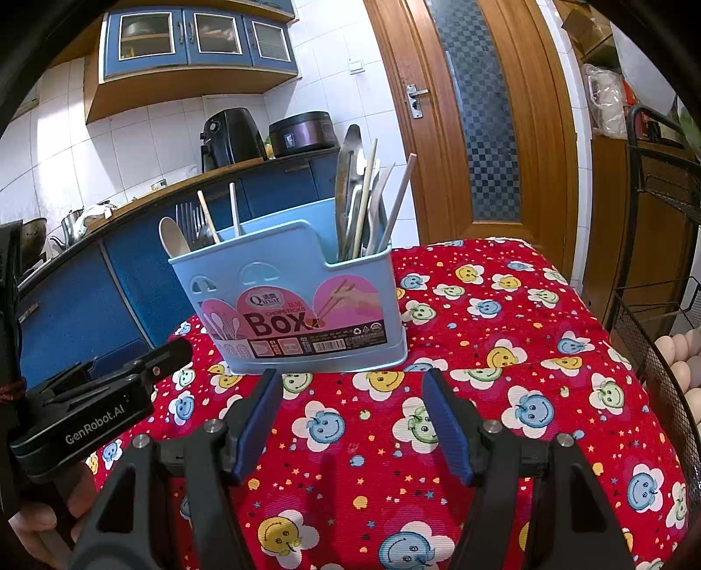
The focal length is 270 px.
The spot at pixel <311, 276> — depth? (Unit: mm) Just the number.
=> 188
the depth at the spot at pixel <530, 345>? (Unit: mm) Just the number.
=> 203
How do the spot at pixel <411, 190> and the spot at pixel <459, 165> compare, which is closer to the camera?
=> spot at pixel <459, 165>
